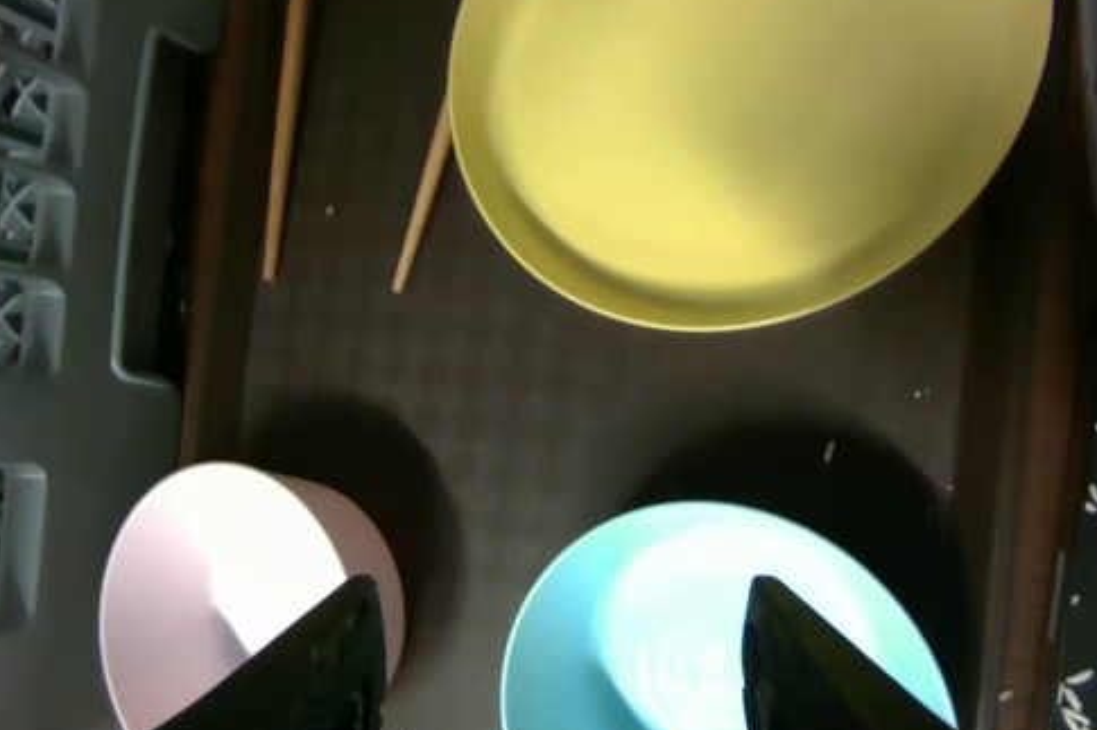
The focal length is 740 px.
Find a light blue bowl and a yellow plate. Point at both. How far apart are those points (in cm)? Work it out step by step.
Light blue bowl: at (623, 649), depth ≈ 24.5 cm
Yellow plate: at (738, 125), depth ≈ 24.0 cm
Difference in the image plane ≈ 17.8 cm
Depth difference = 24.5 - 24.0 = 0.5 cm
Straight-line distance = √(difference in the image plane² + depth difference²) = √(17.8² + 0.5²) = 17.8 cm
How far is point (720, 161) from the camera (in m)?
0.24
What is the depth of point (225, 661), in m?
0.30
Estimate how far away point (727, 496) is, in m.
0.24
